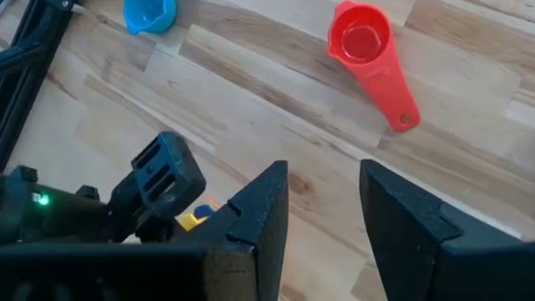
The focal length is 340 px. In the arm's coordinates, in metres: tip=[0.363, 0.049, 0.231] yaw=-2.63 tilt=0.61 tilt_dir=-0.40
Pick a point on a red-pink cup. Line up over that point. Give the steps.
Red-pink cup: at (364, 41)
Where the gripper would land: (403, 160)
Offset right in the picture ≈ -0.034 m
Offset up in the picture ≈ 0.122 m
Picture right, in the arm's axes = (cos(yaw), sin(yaw)) = (cos(-2.63), sin(-2.63)) = (-0.872, -0.490)
Picture up, in the arm's axes = (-sin(yaw), cos(yaw)) = (0.490, -0.872)
Move = offset right × picture right + offset up × picture up = -0.034 × (-0.872, -0.490) + 0.122 × (0.490, -0.872) = (0.089, -0.090) m
Goal = tip + move = (0.363, 0.049) + (0.089, -0.090) = (0.452, -0.041) m
Distance to move = √(0.089² + (-0.090)²) = 0.127 m
Lined up before moving (within 0.02 m)? 0.127 ≥ 0.02, so no
